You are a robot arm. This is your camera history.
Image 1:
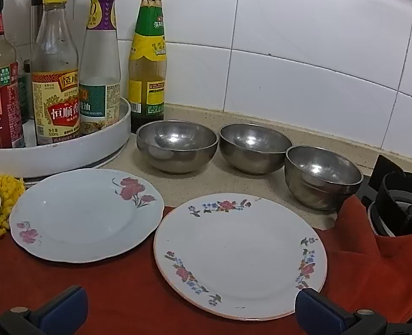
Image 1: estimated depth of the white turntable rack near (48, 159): 0.38 m
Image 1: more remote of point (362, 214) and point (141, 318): point (362, 214)
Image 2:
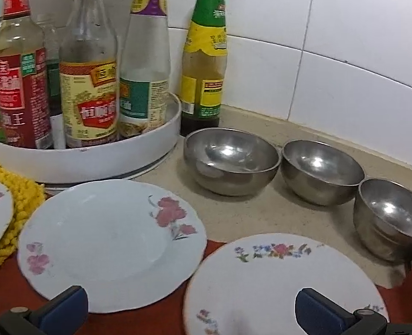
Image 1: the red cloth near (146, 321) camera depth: 0.23 m
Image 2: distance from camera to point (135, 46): 0.34 m
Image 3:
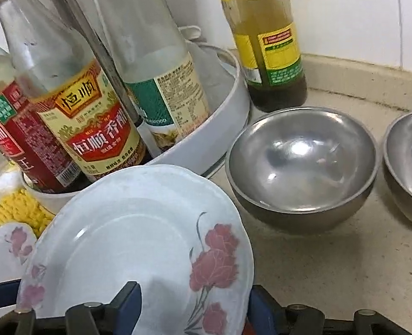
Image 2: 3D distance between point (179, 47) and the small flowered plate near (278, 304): 0.42 m
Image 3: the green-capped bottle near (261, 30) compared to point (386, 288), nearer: point (386, 288)
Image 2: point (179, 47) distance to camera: 0.51 m
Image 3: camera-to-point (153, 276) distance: 0.15 m
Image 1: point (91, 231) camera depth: 0.31 m
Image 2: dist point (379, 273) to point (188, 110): 0.35 m
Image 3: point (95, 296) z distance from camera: 0.16 m
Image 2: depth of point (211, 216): 0.35 m
